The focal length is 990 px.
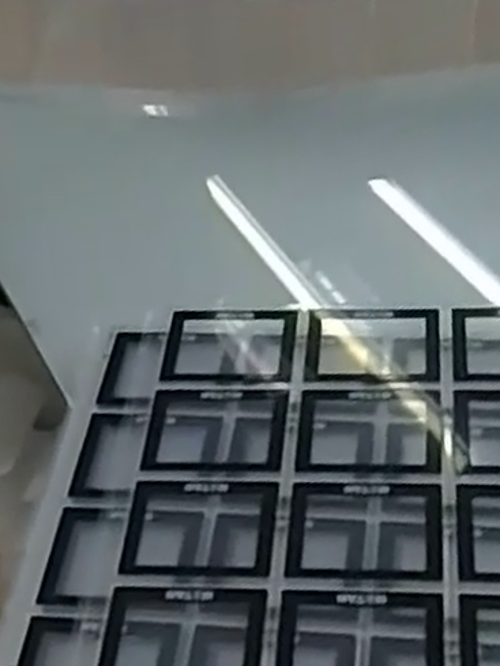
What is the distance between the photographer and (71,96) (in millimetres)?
914

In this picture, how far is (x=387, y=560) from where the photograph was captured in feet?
1.730

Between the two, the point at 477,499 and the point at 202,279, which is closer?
the point at 477,499

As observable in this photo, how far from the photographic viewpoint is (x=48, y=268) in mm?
1077

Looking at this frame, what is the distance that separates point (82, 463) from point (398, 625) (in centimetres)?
21.9

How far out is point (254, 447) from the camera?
0.594 m

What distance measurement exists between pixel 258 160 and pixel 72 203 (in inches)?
7.75

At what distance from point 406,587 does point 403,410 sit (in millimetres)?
115

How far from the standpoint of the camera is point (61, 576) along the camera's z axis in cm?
55.3

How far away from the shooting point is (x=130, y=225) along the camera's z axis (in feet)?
3.375

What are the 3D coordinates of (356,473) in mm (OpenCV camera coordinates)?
(62, 81, 567)

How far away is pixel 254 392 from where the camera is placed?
2.034ft

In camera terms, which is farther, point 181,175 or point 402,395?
point 181,175

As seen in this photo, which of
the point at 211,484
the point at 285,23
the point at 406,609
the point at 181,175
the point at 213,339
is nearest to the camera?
the point at 406,609

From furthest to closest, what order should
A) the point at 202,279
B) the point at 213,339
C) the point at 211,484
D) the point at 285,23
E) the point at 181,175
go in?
the point at 202,279, the point at 181,175, the point at 285,23, the point at 213,339, the point at 211,484

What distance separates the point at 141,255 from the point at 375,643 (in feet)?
2.095

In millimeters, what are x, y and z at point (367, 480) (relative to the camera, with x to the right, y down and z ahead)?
(67, 85, 563)

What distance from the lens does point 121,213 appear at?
101.8 centimetres

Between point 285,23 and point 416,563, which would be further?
point 285,23

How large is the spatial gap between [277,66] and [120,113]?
0.150m

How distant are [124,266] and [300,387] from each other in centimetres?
49.7

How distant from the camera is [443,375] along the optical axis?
1.974ft

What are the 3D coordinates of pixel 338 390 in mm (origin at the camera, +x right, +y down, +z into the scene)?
(55, 36, 610)
